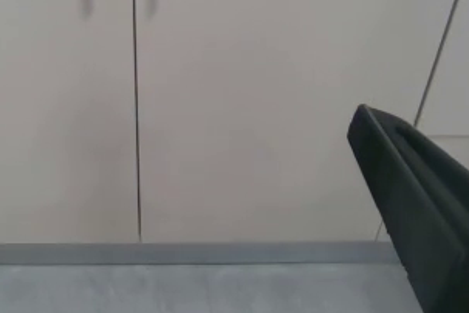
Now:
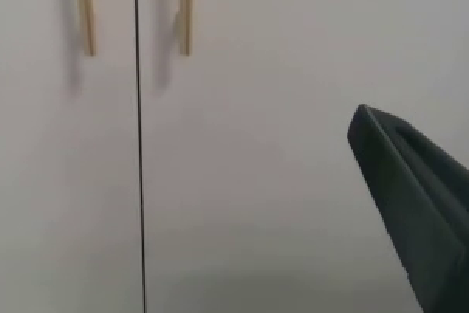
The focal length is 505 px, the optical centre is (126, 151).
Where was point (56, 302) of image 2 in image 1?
[68, 199]
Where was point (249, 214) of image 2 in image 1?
[218, 120]
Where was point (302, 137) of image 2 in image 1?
[255, 54]
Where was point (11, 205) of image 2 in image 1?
[37, 110]
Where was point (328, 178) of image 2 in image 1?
[276, 89]
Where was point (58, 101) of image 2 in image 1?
[75, 23]
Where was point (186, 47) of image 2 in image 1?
out of view
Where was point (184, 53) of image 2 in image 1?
out of view
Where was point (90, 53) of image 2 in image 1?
out of view
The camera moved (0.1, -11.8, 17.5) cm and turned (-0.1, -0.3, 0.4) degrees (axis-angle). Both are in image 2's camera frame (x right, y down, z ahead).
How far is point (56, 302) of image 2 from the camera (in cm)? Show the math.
Same point in image 1: (68, 199)
Lens distortion: small
Corrected for the turn = (68, 199) rotated by (0.1, 0.3, -0.4) degrees = (71, 198)
Shift in y = 198 - 302 = -104 px
Pixels from centre = 198 - 151 = 47 px
Depth = (focal length × move down - pixels from centre × move ahead) / shift = (505 × (-11.8) - 47 × 17.5) / (-104) = (-5959 - 822.5) / (-104) = -6781.5 / (-104) = 65.2 cm
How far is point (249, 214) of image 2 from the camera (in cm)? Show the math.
Same point in image 1: (218, 120)
Lens distortion: small
Corrected for the turn = (218, 120) rotated by (0.1, 0.3, -0.4) degrees = (221, 118)
Shift in y = 118 - 214 = -96 px
Pixels from centre = 118 - 151 = -33 px
Depth = (focal length × move down - pixels from centre × move ahead) / shift = (505 × (-11.8) - (-33) × 17.5) / (-96) = (-5959 - (-577.5)) / (-96) = -5381.5 / (-96) = 56.1 cm
